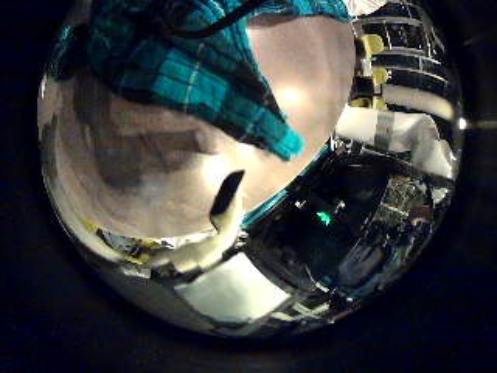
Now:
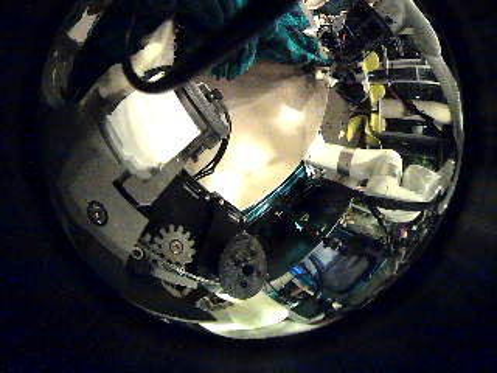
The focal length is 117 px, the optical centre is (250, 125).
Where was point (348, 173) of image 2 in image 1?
[388, 142]
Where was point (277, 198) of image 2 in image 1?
[296, 182]
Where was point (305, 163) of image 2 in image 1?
[330, 134]
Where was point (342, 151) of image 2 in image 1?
[379, 115]
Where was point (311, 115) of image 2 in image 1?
[345, 59]
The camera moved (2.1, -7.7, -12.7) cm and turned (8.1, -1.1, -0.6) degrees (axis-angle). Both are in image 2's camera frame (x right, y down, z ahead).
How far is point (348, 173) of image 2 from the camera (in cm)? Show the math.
Match in image 1: (388, 142)
Lens distortion: too large to triangulate
Estimated depth ≈ 26.5 cm
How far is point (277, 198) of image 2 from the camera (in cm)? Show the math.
Match in image 1: (296, 182)
Lens distortion: too large to triangulate
Estimated depth ≈ 35.8 cm
